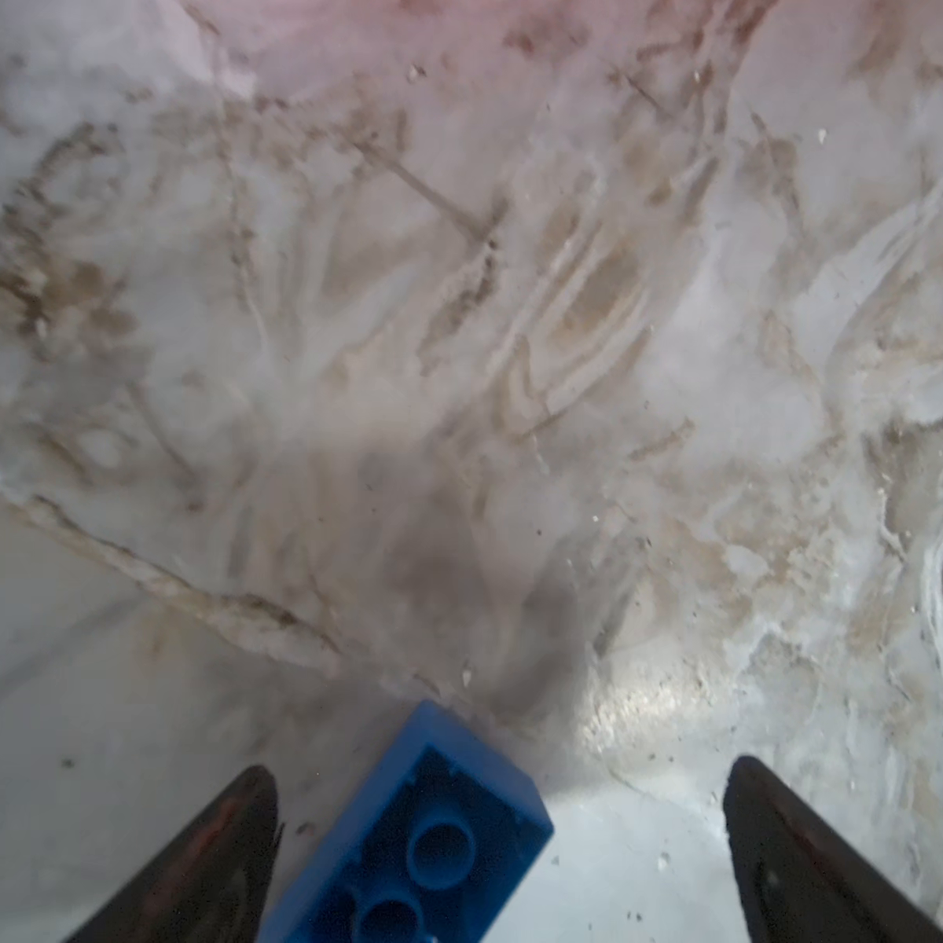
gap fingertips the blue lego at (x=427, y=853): 2 cm.
